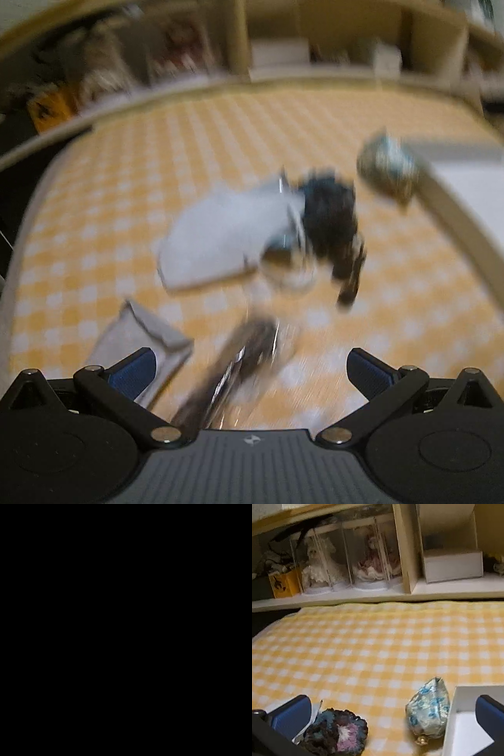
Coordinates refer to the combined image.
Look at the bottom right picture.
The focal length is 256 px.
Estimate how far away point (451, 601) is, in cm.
64.5
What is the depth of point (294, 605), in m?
0.778
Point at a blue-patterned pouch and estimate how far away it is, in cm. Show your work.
Location: (429, 713)
Edges: (406, 719), (450, 703)
Span in pixels = √((450 − 406)² + (719 − 703)²) = 47 px
Physical span ≈ 6.2 cm
Depth = focal length × physical span / span in pixels = 256 × 6.2 / 47 = 33.8 cm
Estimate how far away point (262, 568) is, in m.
0.872
